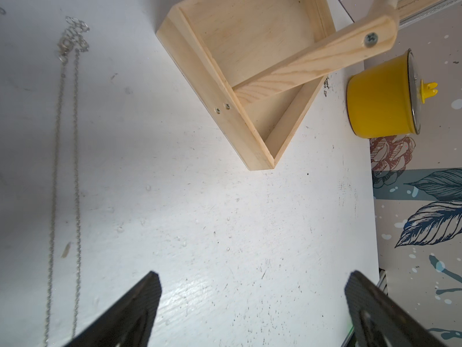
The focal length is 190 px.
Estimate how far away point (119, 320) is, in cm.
6.7
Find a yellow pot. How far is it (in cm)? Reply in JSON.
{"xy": [387, 92], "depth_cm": 39.9}
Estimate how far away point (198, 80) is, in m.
0.17
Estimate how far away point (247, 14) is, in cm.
24.3
